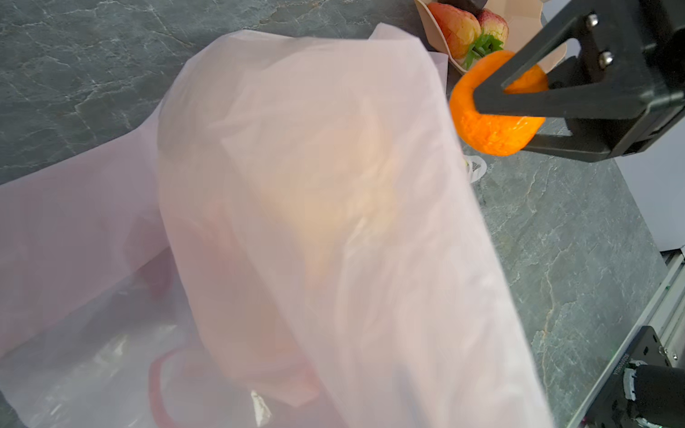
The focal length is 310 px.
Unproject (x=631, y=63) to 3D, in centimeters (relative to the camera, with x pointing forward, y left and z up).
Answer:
(12.1, -13.1, 6.4)

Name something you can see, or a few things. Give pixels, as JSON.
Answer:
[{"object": "bag", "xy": [319, 224]}]

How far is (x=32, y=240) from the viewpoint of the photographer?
8.27 inches

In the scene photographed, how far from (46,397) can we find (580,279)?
0.512m

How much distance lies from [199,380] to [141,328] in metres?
0.048

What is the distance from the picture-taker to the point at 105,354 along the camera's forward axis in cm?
20.6

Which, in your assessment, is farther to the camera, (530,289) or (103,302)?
(530,289)

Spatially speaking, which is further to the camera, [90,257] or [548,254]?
[548,254]

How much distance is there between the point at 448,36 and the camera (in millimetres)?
347

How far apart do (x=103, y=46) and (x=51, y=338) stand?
190mm

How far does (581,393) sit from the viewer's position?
0.325 m

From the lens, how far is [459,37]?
343 millimetres

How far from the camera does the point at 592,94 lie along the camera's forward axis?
13.2 centimetres

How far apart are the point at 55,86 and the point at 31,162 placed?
53mm

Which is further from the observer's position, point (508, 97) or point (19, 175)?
point (19, 175)

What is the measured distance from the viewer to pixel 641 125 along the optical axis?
0.450 feet

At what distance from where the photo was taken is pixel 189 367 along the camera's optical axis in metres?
0.217

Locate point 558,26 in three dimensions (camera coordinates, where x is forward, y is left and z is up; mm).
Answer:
(144, -112, 91)
